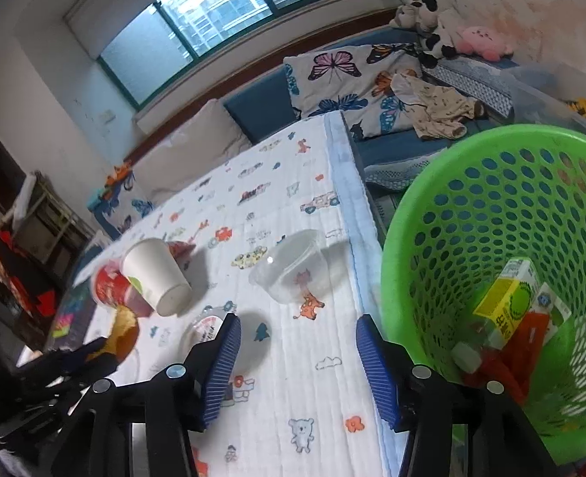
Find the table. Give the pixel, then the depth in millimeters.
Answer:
(279, 405), 171 millimeters

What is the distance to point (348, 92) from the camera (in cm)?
94.6

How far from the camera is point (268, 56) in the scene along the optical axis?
3.975ft

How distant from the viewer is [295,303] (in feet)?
0.752

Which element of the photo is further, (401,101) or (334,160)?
(401,101)

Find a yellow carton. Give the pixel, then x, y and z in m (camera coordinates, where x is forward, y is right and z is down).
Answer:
(508, 302), at (0.216, 0.241, 0.068)

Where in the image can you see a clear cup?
[292, 271]

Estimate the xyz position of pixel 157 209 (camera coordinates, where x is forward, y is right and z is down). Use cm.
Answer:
(63.1, -35.6, -8.1)

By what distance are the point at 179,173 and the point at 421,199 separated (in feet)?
3.925

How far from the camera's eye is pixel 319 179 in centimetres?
33.9

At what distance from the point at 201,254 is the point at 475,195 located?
1.152ft

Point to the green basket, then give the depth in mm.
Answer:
(433, 233), 218 mm

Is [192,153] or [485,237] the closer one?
[485,237]

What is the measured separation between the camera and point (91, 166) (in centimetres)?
136.9

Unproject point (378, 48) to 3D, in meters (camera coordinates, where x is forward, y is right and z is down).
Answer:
(0.870, 0.357, -0.815)

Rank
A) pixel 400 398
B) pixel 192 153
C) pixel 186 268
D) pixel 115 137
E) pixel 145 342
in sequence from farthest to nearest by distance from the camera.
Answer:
1. pixel 115 137
2. pixel 192 153
3. pixel 186 268
4. pixel 145 342
5. pixel 400 398

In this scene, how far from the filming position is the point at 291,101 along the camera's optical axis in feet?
3.512

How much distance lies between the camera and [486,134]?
187 mm

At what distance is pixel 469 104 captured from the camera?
0.679 m

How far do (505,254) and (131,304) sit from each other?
0.511 metres

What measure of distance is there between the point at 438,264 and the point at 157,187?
51.80 inches
